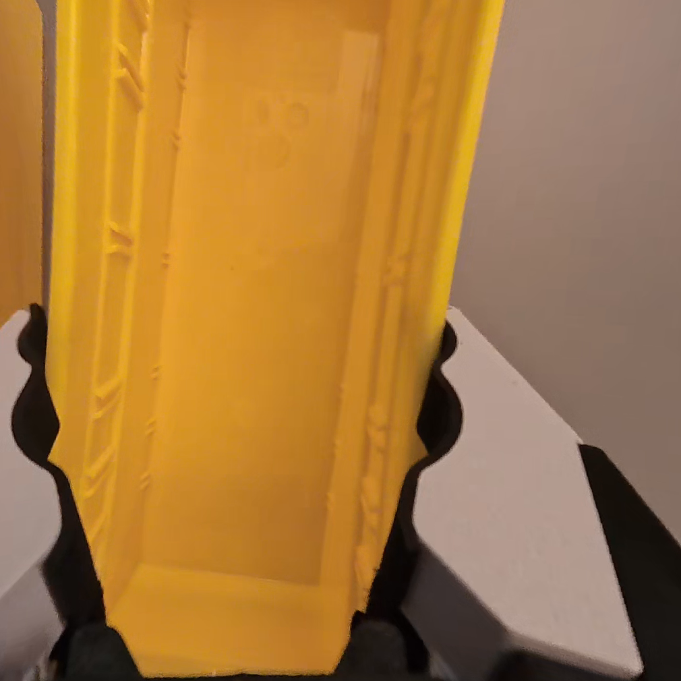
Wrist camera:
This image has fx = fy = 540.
range to the point at (120, 226): 0.159 m
which farther the point at (387, 222) vs the point at (197, 425): the point at (197, 425)
the point at (46, 129) camera depth: 0.300 m
range the point at (110, 230) to the point at (46, 129): 0.205 m
camera-to-point at (570, 73) distance: 0.330 m
the point at (387, 222) distance from the point at (197, 425): 0.110 m
nearer of the point at (191, 390) and the point at (110, 230): the point at (110, 230)
